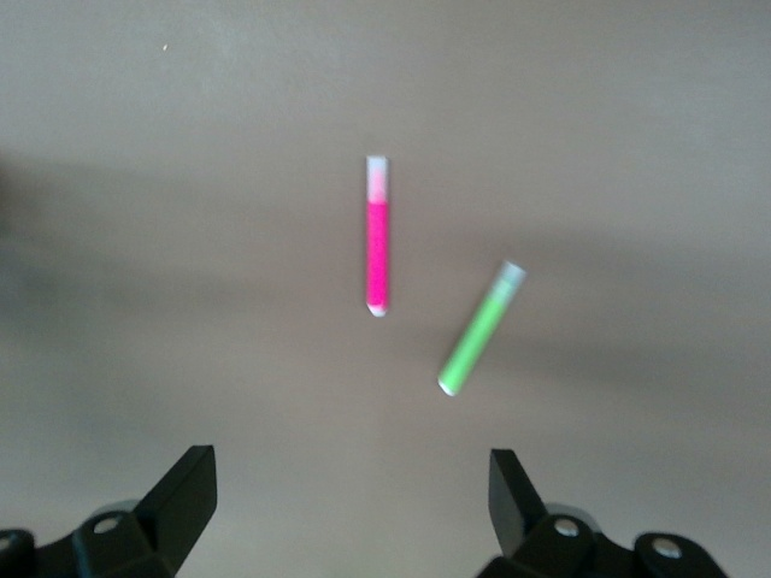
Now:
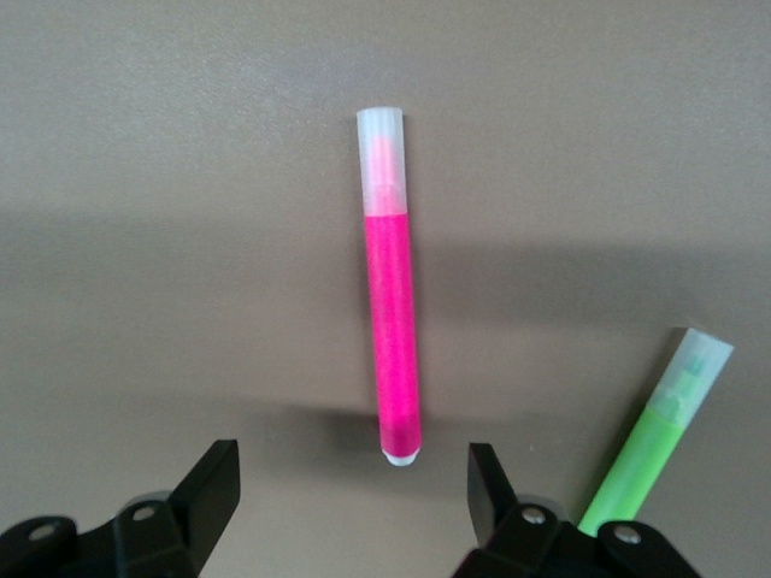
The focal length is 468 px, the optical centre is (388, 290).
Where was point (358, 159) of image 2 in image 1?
[367, 176]
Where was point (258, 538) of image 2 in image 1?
[307, 348]
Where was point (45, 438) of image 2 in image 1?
[211, 292]
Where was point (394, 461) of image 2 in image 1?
[374, 313]
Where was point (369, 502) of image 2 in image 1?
[360, 333]
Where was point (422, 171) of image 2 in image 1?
[394, 183]
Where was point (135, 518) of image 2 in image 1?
on the gripper
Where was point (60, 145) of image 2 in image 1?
[236, 158]
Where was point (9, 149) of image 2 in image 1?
[212, 158]
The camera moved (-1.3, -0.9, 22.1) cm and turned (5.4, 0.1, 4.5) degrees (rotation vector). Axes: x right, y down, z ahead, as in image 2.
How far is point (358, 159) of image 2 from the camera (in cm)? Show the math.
Match in image 1: (367, 176)
Lens distortion: small
Corrected for the turn = (367, 176) rotated by (-5.4, -0.1, -4.5) degrees = (360, 224)
Disparity in y = 224 − 159 = 65 px
Pixels from centre = 224 − 290 = -66 px
Depth = (focal length × move down − pixels from centre × move ahead) / disparity = (468 × (-0.9) − (-66) × 22.1) / 65 = (-421.2 − (-1458.6)) / 65 = 1037.4 / 65 = 16.0 cm
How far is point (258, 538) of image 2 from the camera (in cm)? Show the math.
Match in image 1: (307, 348)
Lens distortion: small
Corrected for the turn = (307, 348) rotated by (-5.4, -0.1, -4.5) degrees = (311, 400)
Disparity in y = 400 − 538 = -138 px
Pixels from centre = 400 − 290 = 110 px
Depth = (focal length × move down − pixels from centre × move ahead) / disparity = (468 × (-0.9) − 110 × 22.1) / (-138) = (-421.2 − 2431) / (-138) = -2852.2 / (-138) = 20.7 cm
